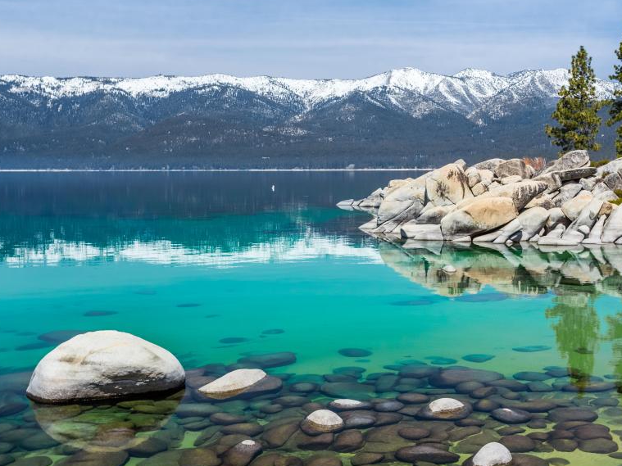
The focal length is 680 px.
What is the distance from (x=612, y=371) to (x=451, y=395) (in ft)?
17.2

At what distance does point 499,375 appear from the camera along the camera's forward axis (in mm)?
17775

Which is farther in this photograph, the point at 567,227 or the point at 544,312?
the point at 567,227

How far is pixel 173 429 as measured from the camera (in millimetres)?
14012

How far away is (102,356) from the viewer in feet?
51.3

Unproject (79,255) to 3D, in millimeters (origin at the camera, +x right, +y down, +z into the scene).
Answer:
(-14819, 1469, 43399)

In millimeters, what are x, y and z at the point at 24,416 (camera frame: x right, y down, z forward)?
(-6252, 3998, 14827)

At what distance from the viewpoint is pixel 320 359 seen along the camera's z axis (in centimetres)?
1973

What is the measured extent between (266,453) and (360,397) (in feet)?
12.3

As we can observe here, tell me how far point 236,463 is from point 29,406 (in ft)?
19.4

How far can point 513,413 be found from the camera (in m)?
14.6

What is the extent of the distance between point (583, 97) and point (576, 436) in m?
68.2

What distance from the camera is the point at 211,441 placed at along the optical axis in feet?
44.0

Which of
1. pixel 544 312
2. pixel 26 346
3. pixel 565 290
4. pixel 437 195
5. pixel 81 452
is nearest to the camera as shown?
pixel 81 452

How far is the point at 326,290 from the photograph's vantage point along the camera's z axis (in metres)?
31.6

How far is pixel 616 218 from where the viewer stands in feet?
159

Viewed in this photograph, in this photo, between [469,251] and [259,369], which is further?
[469,251]

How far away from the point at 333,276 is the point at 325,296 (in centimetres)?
544

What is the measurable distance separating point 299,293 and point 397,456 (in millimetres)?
18154

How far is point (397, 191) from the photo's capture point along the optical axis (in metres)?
61.2

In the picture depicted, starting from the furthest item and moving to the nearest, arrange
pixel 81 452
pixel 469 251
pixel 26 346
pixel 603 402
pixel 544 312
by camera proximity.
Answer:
pixel 469 251 > pixel 544 312 > pixel 26 346 > pixel 603 402 > pixel 81 452

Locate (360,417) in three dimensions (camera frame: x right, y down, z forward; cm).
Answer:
(105, 389, 1445)

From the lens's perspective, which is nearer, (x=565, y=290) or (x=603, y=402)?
(x=603, y=402)
